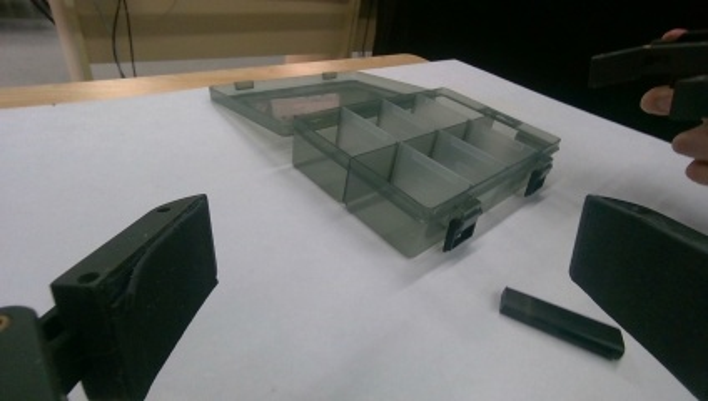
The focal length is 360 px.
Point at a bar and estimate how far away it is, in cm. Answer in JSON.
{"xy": [560, 321], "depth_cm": 19.3}
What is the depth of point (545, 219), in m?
0.28
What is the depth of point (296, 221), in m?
0.24
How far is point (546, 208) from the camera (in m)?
0.30
